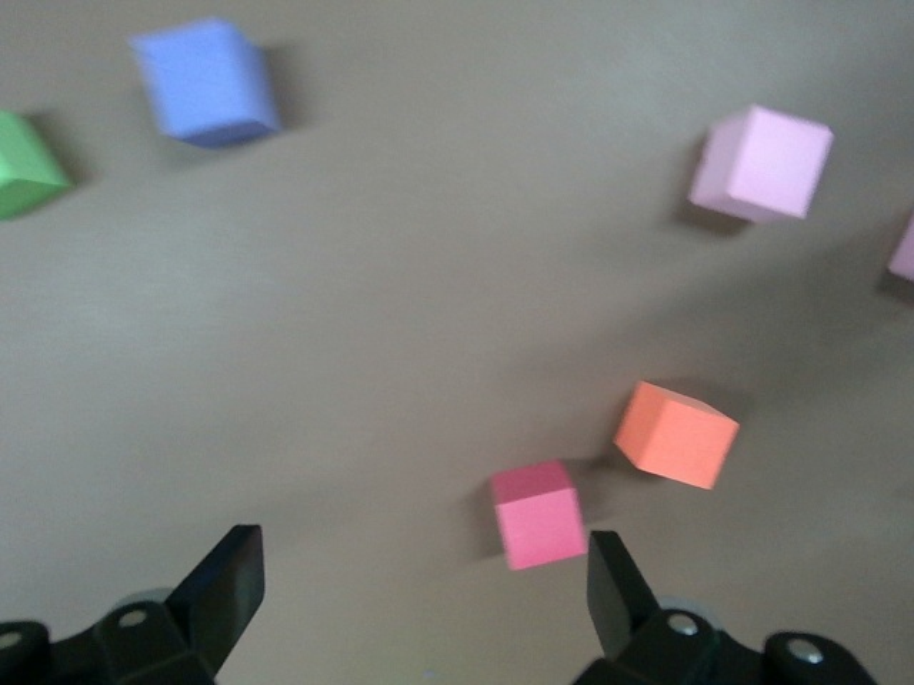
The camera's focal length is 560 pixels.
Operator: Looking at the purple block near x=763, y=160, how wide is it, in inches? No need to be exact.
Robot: 3
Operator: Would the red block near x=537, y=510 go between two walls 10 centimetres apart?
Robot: Yep
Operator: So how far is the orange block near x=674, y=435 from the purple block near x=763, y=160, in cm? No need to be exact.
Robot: 21
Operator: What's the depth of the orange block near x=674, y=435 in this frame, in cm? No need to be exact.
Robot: 42
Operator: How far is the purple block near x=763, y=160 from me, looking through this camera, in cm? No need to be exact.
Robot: 39
